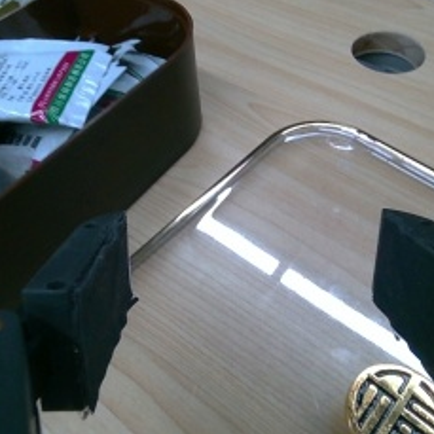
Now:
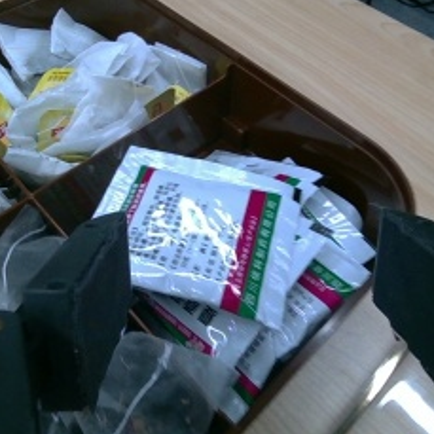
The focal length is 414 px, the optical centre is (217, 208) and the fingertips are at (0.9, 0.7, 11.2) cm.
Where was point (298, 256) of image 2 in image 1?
[103, 85]
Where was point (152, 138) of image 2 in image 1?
out of view
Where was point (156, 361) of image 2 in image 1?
out of view
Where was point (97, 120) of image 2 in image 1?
out of view
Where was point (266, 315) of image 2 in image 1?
[69, 120]
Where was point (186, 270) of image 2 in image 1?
[3, 99]
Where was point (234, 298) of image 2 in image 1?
[40, 110]
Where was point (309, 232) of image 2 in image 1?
[114, 68]
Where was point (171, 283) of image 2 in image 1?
out of view
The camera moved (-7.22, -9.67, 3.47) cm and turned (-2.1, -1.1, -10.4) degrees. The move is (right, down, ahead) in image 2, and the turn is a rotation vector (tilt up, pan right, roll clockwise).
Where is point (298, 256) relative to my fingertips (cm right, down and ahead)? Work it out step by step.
Same point in image 1: (103, 85)
Lens distortion: small
With the camera's turn undone = (103, 85) rotated by (2.1, 1.1, 10.4) degrees = (136, 51)
Shift in y = 51 - 256 = -205 px
Pixels from centre = 51 - 208 = -157 px
Depth = (focal length · move down - pixels from centre · move ahead) / shift = (414 · (-9.67) - (-157) · 3.47) / (-205) = (-4003.38 - (-544.79)) / (-205) = -3458.59 / (-205) = 16.9 cm
Right of the camera = (x - centre x) · depth / focal length = (298 - 217) · 16.9 / 414 = 3.3 cm
Down from the camera = (y - centre y) · depth / focal length = (256 - 208) · 16.9 / 414 = 2.0 cm
Offset = (right, down, depth) - fingertips = (3.3, 2.0, 16.9) - (0.9, 0.7, 11.2) = (2.4, 1.3, 5.7) cm
Is that point where the fingertips would close? no
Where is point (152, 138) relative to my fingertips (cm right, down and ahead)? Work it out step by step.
Same point in image 1: out of view, so can't triangulate
Depth ≈ 21.3 cm
Right of the camera = (x - centre x) · depth / focal length = (152 - 217) · 21.3 / 414 = -3.3 cm
Down from the camera = (y - centre y) · depth / focal length = (138 - 208) · 21.3 / 414 = -3.6 cm
Offset = (right, down, depth) - fingertips = (-3.3, -3.6, 21.3) - (0.9, 0.7, 11.2) = (-4.2, -4.3, 10.1) cm
Is that point where the fingertips would close? no
